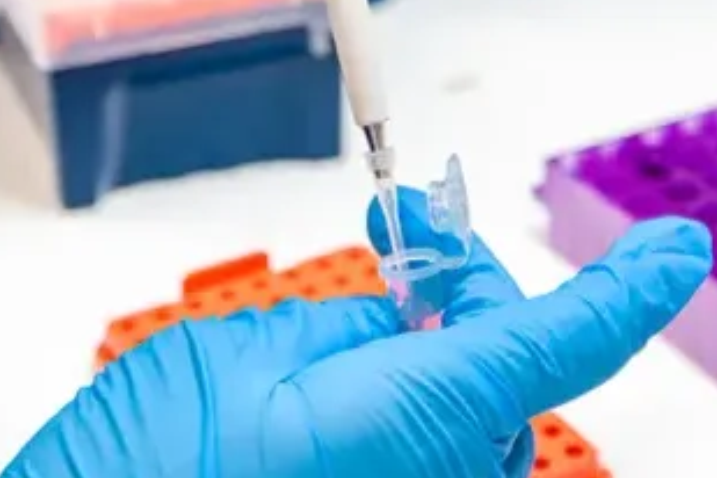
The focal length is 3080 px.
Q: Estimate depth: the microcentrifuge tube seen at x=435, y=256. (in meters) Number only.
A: 0.666
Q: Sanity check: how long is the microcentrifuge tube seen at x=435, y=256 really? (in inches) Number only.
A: 1.5
